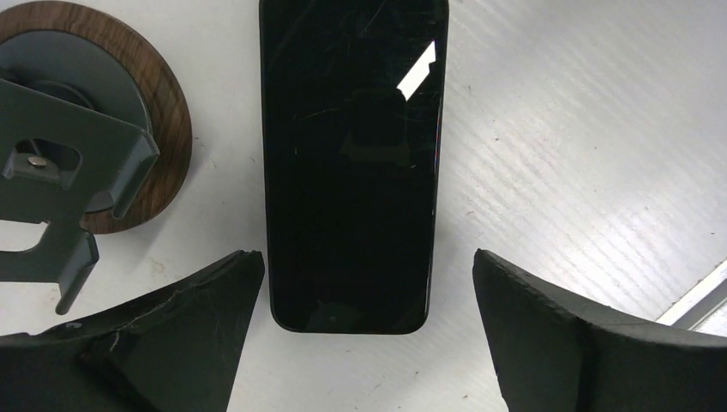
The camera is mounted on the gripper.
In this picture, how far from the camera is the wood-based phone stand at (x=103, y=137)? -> Depth: 0.108 meters.
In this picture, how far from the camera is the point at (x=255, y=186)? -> Depth: 0.162 meters.
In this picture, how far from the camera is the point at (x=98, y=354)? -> Depth: 0.062 meters.
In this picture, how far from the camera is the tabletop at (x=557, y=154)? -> Depth: 0.157 meters.
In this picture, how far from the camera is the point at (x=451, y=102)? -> Depth: 0.152 meters.
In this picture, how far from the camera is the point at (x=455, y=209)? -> Depth: 0.164 meters.
